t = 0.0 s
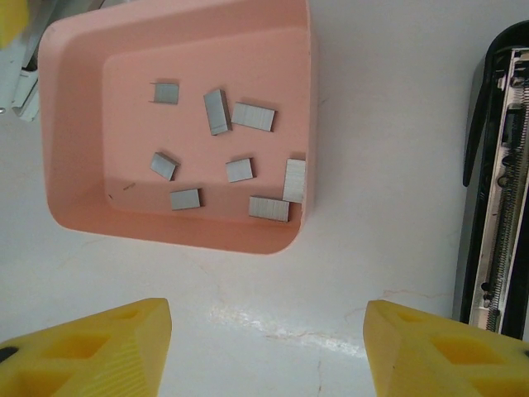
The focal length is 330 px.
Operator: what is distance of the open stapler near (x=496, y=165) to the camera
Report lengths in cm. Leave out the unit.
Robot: 13.0
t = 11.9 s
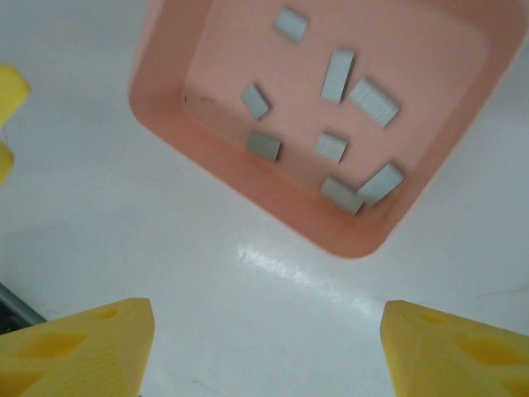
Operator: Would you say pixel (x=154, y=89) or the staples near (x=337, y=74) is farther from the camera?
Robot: pixel (x=154, y=89)
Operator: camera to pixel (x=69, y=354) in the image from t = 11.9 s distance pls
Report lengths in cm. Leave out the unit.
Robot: 6.2
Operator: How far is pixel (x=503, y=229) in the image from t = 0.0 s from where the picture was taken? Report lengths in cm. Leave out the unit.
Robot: 13.1
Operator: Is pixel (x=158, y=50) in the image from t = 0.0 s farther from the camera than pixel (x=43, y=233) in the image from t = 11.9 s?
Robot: No.
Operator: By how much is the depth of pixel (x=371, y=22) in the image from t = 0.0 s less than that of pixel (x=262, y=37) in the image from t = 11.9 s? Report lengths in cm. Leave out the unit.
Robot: 3.7
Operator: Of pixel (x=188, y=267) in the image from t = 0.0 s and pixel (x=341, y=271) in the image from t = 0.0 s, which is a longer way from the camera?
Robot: pixel (x=188, y=267) in the image from t = 0.0 s
